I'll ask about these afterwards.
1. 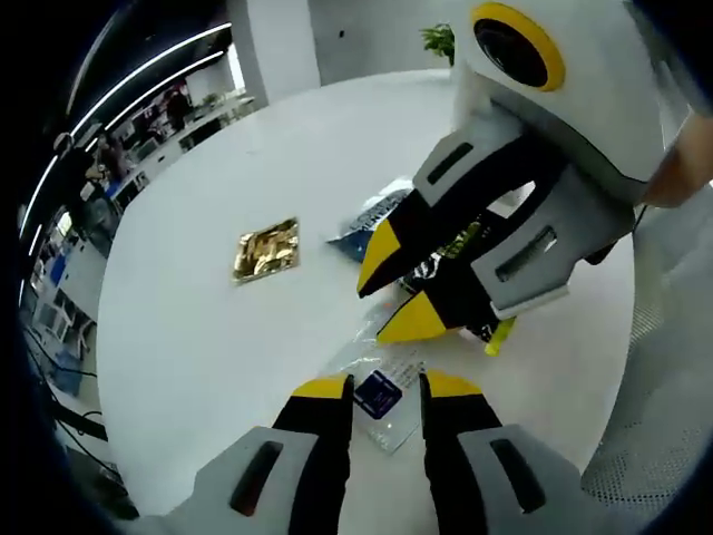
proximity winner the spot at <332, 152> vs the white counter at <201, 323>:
the white counter at <201, 323>
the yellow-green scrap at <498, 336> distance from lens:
5.2 in
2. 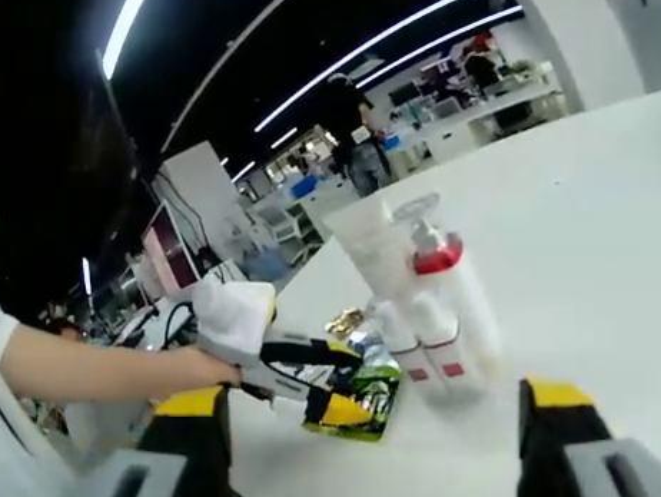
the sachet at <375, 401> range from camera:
11.1 in
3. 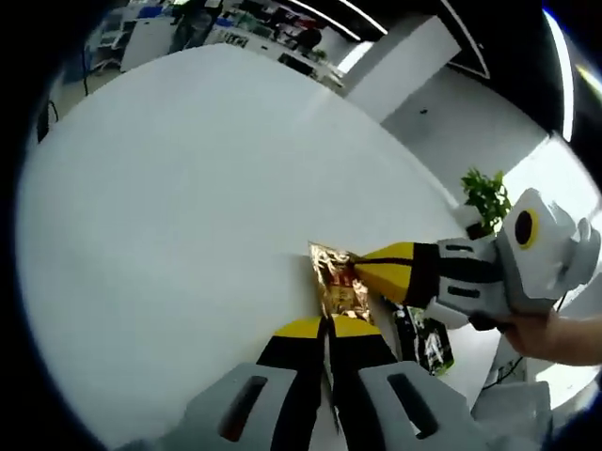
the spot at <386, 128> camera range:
116.3 in
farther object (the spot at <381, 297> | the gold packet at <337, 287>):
the spot at <381, 297>
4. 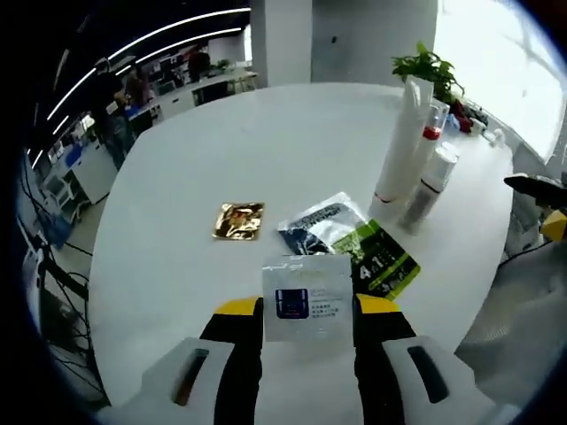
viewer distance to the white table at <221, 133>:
17.5 in
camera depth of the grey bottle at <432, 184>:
6.6 in
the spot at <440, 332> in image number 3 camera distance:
7.7 in
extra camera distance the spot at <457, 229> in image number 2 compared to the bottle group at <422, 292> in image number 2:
12.6 in
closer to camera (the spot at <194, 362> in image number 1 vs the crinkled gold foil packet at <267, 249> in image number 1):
the spot at <194, 362> in image number 1
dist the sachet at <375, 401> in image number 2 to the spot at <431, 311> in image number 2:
5.8 in
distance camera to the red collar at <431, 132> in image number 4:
6.7 in
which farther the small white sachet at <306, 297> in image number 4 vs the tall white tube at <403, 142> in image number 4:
the tall white tube
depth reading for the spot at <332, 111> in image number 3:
19.0 in
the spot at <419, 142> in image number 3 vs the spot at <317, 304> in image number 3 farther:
the spot at <419, 142> in image number 3
